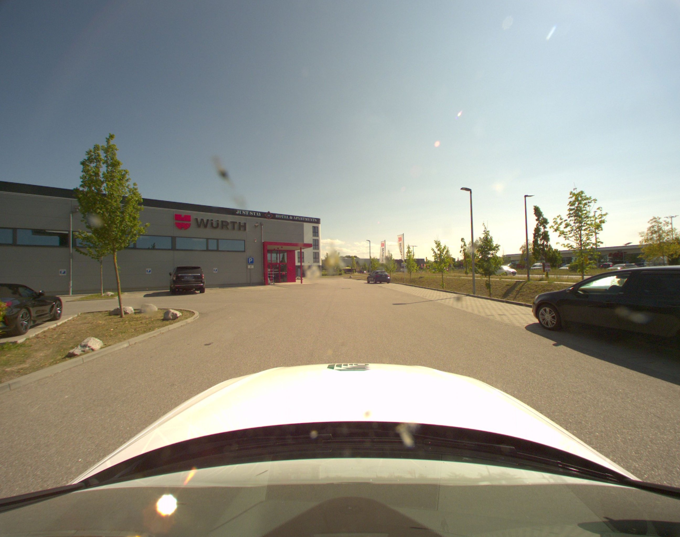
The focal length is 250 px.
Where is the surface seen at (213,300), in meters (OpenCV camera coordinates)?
(-6.95, 1.78, 13.48)

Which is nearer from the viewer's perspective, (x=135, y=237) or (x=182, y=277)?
(x=135, y=237)

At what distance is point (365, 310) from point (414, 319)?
2240 millimetres

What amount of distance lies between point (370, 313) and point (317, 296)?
258 inches

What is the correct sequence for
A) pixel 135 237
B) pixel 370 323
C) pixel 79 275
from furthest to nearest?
pixel 79 275 → pixel 135 237 → pixel 370 323

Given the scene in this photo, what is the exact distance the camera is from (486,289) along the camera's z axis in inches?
914

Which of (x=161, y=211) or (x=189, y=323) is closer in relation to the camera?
(x=189, y=323)

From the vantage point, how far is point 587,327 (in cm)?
521

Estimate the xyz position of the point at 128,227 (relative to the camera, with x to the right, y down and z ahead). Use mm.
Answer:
(-7166, -1304, 8439)

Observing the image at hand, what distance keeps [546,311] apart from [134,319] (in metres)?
11.6

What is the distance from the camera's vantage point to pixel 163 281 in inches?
830

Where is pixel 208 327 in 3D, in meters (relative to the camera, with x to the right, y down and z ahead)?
(-3.78, 1.65, 7.06)

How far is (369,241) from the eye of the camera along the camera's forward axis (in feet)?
126

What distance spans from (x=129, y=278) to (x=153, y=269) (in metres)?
1.62

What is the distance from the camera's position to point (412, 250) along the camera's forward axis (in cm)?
3422

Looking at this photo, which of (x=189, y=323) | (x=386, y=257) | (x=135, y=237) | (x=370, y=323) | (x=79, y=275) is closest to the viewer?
(x=370, y=323)

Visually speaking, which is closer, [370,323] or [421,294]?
[370,323]

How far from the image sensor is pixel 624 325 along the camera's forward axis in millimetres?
4494

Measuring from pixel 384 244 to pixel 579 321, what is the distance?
39.5 metres

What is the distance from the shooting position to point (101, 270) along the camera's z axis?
16459mm

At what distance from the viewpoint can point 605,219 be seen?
39.1ft

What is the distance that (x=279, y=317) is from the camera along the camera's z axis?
8.23 metres

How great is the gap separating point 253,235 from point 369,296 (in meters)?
16.1
